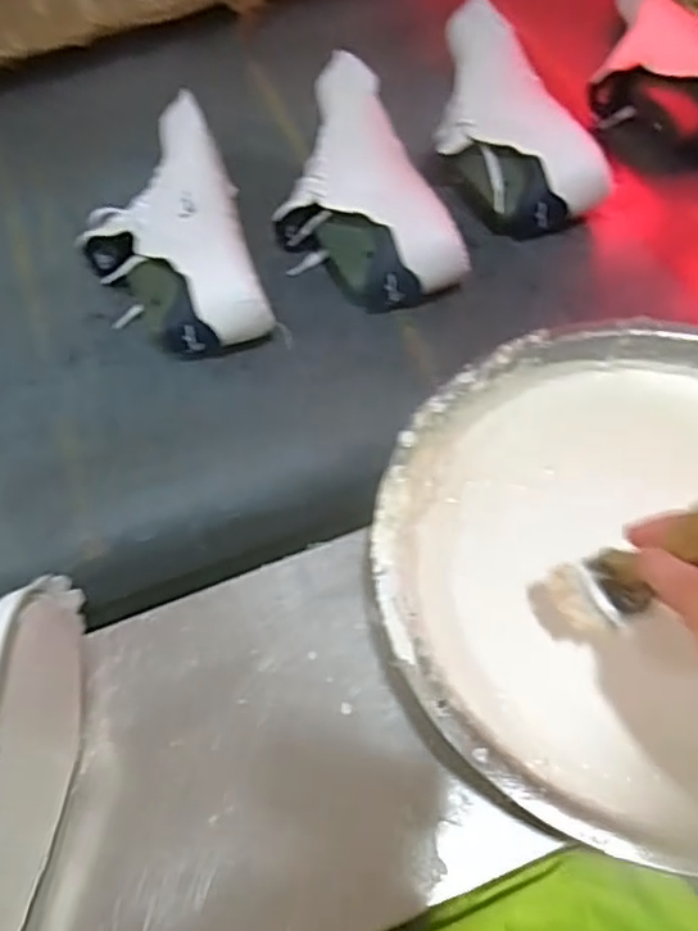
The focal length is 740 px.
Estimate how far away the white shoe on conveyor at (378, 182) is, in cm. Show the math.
Opposite edges: (335, 52), (458, 283)
True span ≈ 25.5 cm
Span in pixels = sqrt((458 - 335)^2 + (283 - 52)^2) = 262 px
Distance = focal length * true span / span in pixels = 740 * 25.5 / 262 = 72.0 cm
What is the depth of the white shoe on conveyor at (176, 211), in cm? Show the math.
Opposite edges: (171, 102), (269, 336)
True span ≈ 23.9 cm
Span in pixels = sqrt((269 - 171)^2 + (336 - 102)^2) = 254 px
Distance = focal length * true span / span in pixels = 740 * 23.9 / 254 = 69.6 cm
